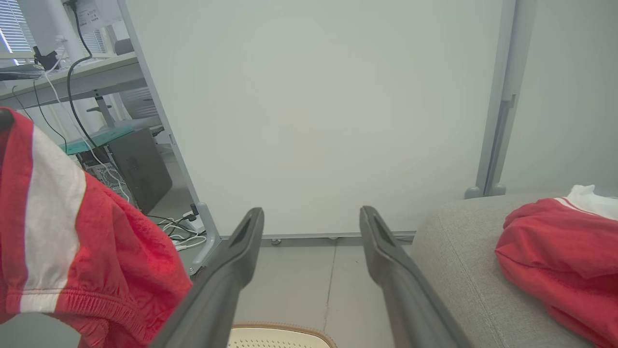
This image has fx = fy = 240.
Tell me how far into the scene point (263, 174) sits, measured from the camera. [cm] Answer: 81.2 cm.
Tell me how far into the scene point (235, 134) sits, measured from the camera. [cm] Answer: 75.6 cm.
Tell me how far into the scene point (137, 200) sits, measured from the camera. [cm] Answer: 138.4 cm.
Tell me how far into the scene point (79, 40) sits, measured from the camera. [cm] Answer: 79.8 cm.
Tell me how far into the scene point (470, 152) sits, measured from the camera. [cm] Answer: 68.2 cm.
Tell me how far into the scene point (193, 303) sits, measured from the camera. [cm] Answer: 6.3 cm.
